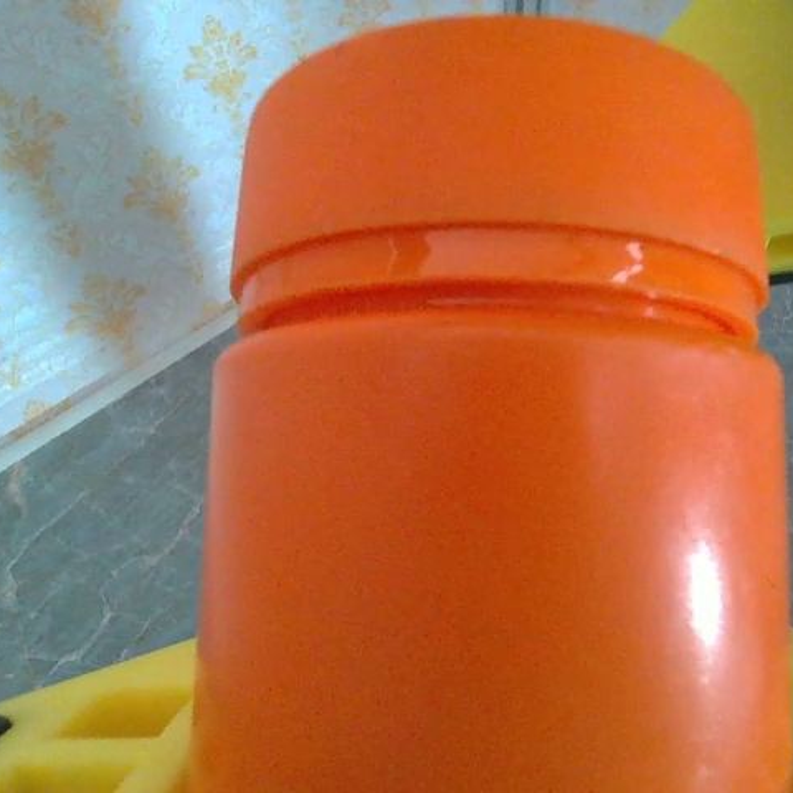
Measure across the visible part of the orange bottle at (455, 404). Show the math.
Actual span ~ 5.2 cm
Opposite edges: (213, 404), (780, 404)
Span in the image = 780 - 213 = 567 px
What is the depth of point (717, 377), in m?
0.05
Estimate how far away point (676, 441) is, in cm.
5.0
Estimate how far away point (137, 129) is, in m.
0.42
